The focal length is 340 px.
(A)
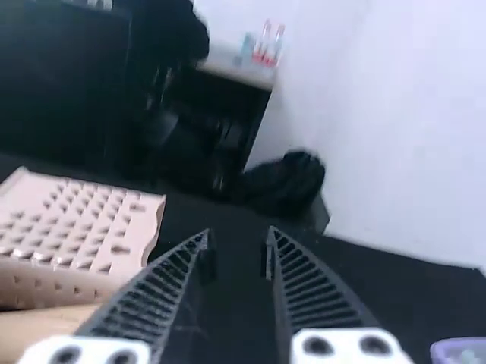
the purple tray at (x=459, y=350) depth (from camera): 38.9 centimeters
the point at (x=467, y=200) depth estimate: 63.1 centimeters
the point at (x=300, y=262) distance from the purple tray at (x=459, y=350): 40.2 centimeters
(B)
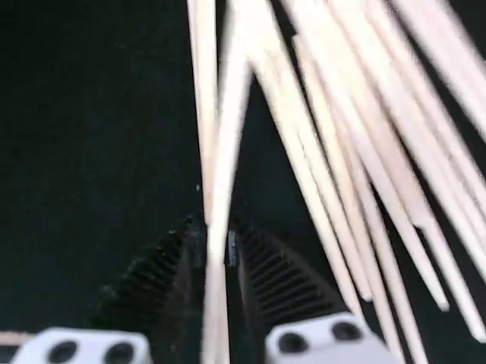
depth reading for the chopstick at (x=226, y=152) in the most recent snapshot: 11.8 centimeters
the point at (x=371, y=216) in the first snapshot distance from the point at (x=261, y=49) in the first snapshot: 86.6 centimeters
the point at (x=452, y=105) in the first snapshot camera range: 69.6 centimeters
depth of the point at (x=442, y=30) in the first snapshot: 75.3 centimeters
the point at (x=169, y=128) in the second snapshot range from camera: 12.1 centimeters
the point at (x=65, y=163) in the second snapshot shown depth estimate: 12.1 centimeters
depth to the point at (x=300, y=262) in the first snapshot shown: 10.7 centimeters
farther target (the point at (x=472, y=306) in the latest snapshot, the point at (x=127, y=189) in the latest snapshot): the point at (x=472, y=306) in the latest snapshot
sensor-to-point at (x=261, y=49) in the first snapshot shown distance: 143.6 centimeters
